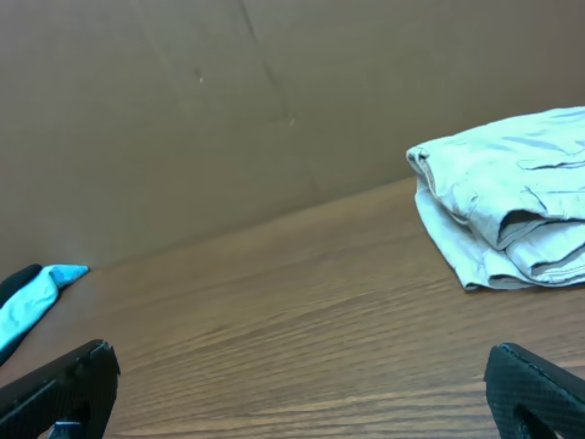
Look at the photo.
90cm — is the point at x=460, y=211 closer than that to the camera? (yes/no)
Yes.
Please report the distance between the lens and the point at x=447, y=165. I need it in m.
Approx. 0.443m.
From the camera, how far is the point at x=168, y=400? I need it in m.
Approx. 0.381m.
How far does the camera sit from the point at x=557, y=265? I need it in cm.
Approx. 32.2cm.
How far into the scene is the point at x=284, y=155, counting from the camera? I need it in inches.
Approx. 25.0in.
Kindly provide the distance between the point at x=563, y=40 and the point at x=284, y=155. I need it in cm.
Approx. 42.0cm.
